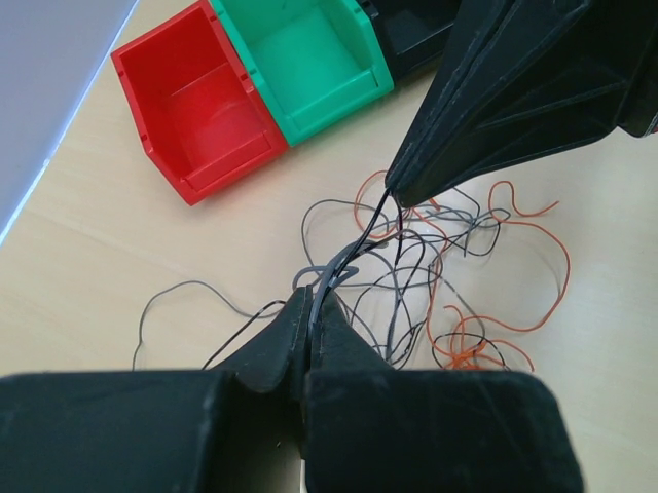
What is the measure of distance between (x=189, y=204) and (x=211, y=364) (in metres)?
0.161

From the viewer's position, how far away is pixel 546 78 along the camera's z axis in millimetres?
128

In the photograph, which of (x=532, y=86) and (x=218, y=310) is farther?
(x=218, y=310)

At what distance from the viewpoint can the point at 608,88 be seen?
13.0cm

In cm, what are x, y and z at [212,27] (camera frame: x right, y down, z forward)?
(-12.1, -22.8, 40.3)

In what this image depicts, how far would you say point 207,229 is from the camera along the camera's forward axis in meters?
0.430

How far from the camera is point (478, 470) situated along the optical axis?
0.096ft

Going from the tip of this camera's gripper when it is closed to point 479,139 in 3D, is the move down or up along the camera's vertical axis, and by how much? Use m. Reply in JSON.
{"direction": "up", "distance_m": 0.055}

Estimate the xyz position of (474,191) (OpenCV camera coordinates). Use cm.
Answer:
(13.5, -5.7, 38.0)

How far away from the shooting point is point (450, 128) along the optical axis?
5.13 inches

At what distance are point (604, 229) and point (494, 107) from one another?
11.29 inches

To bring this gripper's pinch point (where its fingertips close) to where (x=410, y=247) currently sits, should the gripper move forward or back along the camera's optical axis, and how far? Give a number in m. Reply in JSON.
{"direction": "forward", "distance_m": 0.222}

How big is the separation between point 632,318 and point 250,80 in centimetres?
38.8

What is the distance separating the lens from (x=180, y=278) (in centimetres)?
42.1

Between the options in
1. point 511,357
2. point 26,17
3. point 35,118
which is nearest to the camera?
point 511,357

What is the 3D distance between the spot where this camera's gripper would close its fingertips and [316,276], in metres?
0.242

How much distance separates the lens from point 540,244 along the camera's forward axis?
1.162 ft

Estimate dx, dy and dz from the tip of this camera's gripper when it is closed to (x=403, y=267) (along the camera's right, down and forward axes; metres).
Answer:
(0.072, -0.002, 0.226)

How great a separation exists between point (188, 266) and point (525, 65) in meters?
0.378

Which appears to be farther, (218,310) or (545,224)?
(218,310)

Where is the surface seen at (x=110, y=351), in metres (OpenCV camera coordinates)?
(-0.230, 0.104, 0.415)

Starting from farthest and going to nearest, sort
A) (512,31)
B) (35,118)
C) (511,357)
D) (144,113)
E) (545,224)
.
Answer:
(35,118)
(144,113)
(545,224)
(511,357)
(512,31)

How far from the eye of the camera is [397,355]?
13.95 inches

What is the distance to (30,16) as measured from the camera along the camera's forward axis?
449mm

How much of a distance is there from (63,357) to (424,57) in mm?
486

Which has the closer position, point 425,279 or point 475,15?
point 475,15

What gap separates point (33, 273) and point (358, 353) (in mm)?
516
